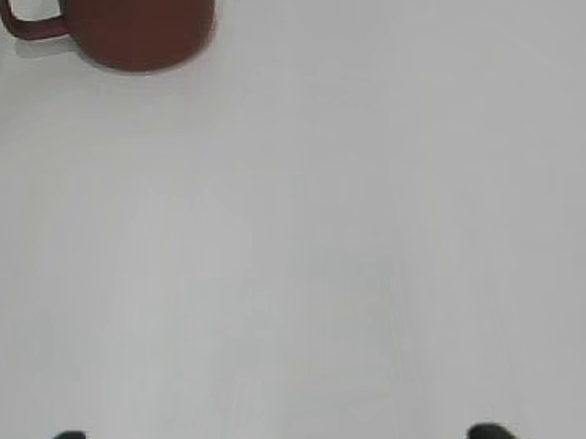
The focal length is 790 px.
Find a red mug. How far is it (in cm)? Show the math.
Pixel: (138, 20)
Edge pixels: (2, 19), (213, 19)
Size in pixels = 213 - 2 = 211 px
Actual size ≈ 11.3 cm
Depth = focal length × actual size / size in pixels = 790 × 11.3 / 211 = 42.3 cm
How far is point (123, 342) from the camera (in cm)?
33.4
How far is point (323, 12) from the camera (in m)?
0.46
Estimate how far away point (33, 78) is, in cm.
43.3
